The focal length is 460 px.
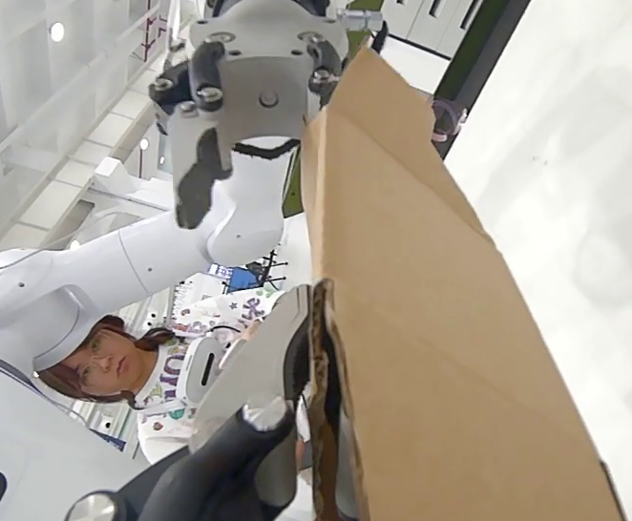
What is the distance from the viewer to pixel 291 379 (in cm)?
9.2

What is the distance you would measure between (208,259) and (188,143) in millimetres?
367

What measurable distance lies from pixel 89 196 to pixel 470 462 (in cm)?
647.7

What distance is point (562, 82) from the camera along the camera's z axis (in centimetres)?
40.4

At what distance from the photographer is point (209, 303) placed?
1.11 meters

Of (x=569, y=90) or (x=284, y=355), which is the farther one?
(x=569, y=90)

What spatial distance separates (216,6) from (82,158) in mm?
6556

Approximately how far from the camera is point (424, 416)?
79 mm

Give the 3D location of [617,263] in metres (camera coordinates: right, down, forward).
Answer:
(0.203, 0.001, 0.294)

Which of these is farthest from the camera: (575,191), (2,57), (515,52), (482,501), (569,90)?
(2,57)

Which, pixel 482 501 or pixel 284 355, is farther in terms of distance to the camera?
pixel 284 355

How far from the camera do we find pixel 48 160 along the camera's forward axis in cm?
577.2

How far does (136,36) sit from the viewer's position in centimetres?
681.2

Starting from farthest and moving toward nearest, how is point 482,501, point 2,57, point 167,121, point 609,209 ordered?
point 2,57, point 609,209, point 167,121, point 482,501

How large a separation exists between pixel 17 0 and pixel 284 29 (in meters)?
6.21

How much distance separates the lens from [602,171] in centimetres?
32.8

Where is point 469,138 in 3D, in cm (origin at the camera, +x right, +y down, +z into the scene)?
(19.5, -15.9, 58.2)

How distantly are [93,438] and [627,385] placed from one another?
0.47 meters

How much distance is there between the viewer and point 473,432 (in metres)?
0.08

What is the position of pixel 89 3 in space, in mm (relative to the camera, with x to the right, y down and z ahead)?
(-2912, -3298, 5865)

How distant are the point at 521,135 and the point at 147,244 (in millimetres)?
422

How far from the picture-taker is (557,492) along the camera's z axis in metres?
0.08
